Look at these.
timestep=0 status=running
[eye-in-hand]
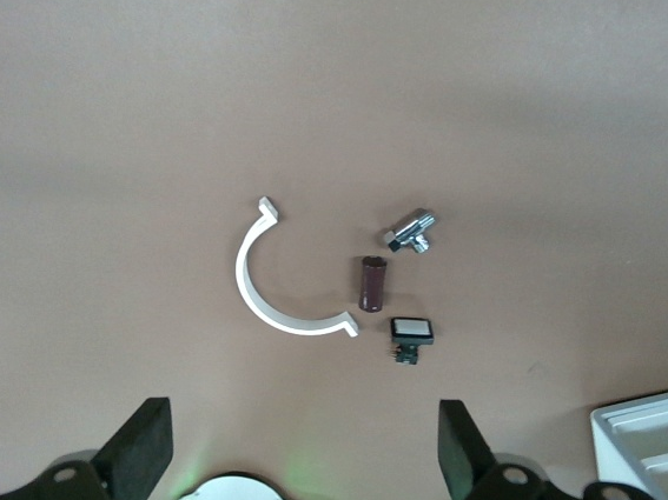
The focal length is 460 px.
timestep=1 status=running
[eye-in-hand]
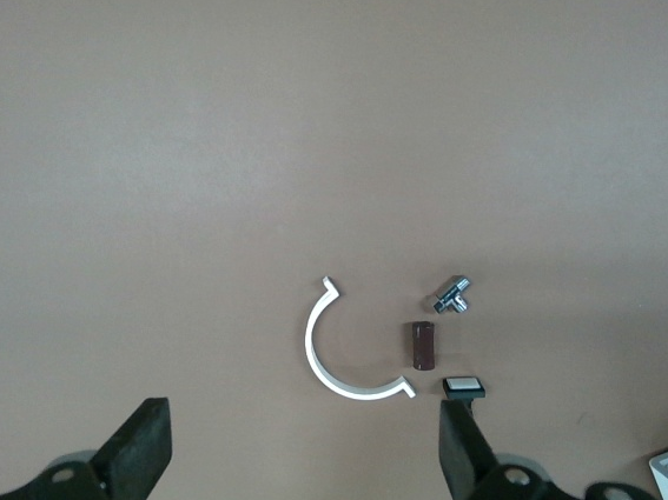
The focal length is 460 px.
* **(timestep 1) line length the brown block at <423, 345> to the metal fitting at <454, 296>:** 7.6 cm
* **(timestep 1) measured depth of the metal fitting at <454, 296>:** 60.6 cm
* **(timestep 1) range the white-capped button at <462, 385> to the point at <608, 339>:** 21.6 cm
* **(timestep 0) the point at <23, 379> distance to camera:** 62.6 cm
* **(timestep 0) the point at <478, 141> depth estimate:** 48.4 cm
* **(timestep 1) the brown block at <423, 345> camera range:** 60.8 cm
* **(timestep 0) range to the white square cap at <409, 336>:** 54.9 cm
